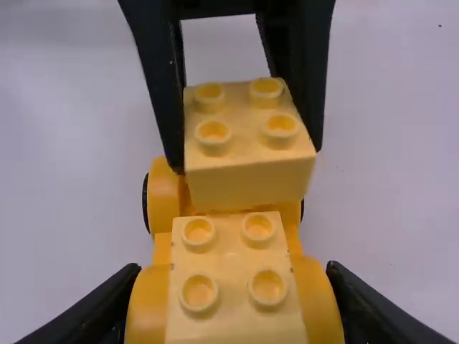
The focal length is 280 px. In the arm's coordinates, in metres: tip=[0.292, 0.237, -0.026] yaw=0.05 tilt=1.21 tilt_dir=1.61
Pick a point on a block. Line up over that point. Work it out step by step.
Block: pixel (251, 152)
Going straight down, the gripper lands at: (232, 278)
Error right in the picture ≈ 0.004 m
Error up in the picture ≈ 0.014 m
Picture right, in the arm's axes = (cos(yaw), sin(yaw)) = (cos(0.05), sin(0.05)) = (0.999, 0.050)
Picture up, in the arm's axes = (-sin(yaw), cos(yaw)) = (-0.050, 0.999)
Move = error right × picture right + error up × picture up = 0.004 × (0.999, 0.050) + 0.014 × (-0.050, 0.999) = (0.003, 0.014) m
Goal = tip + move = (0.292, 0.237) + (0.003, 0.014) = (0.295, 0.251) m
Length of the move = √(0.003² + 0.014²) = 0.014 m
Lined up before the move (within 0.02 m)? 0.014 < 0.02, so yes
